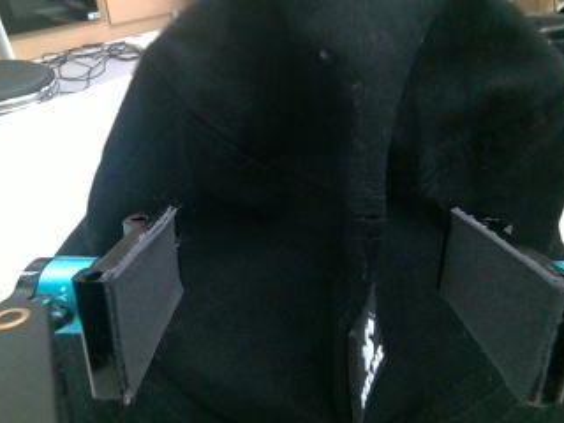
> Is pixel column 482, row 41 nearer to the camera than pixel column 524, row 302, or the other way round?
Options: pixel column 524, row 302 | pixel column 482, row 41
pixel column 524, row 302
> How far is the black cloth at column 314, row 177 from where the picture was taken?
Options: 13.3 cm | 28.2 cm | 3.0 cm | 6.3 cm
13.3 cm
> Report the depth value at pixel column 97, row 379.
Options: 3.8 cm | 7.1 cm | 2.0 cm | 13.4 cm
7.1 cm
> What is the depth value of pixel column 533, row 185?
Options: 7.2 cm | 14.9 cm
14.9 cm
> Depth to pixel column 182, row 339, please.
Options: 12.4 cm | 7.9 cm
12.4 cm
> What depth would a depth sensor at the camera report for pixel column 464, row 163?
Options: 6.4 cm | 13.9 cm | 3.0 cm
13.9 cm
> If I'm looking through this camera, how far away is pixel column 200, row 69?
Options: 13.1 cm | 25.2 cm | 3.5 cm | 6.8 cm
13.1 cm
